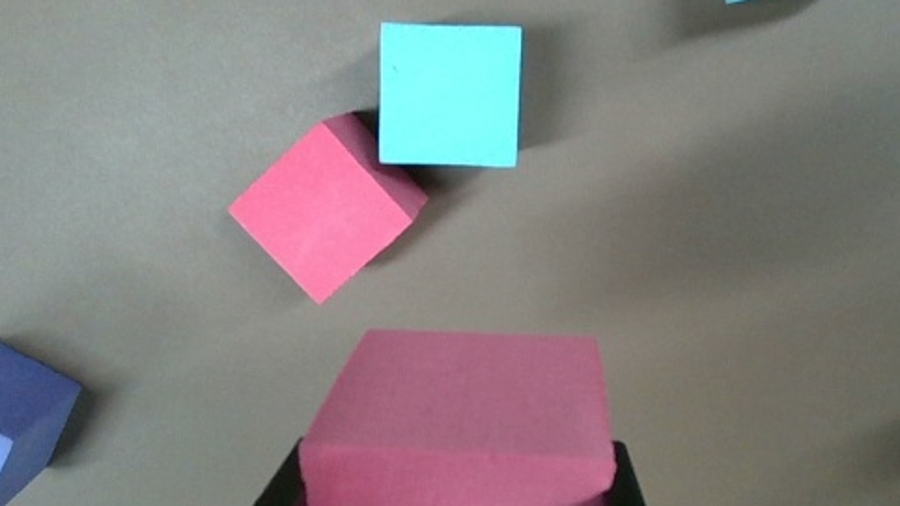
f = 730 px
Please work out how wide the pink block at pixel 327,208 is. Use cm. Roughly 6.3 cm.
